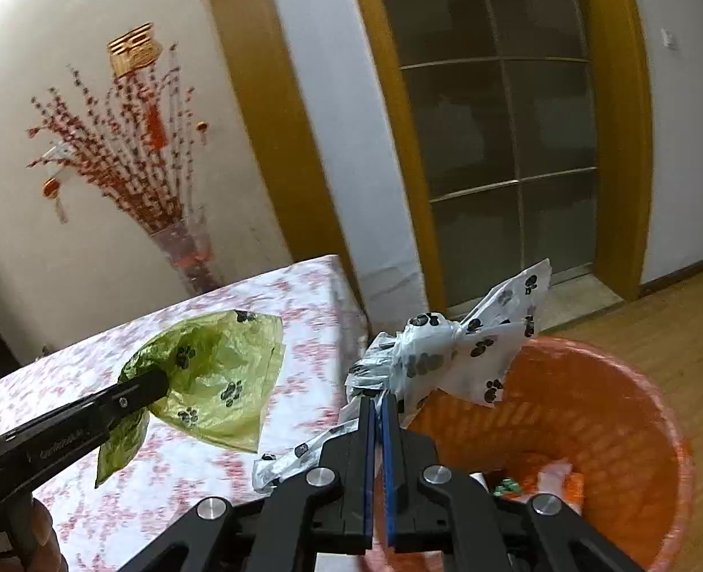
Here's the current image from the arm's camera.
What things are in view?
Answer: Table with patterned cloth, vase of red branches, orange basket, plastic bags, door, grippers, part of a hand.
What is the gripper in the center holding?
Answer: A white plastic bag with black paw prints.
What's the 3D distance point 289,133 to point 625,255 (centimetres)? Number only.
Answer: 142.8
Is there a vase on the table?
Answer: Yes, with red-berried branches.
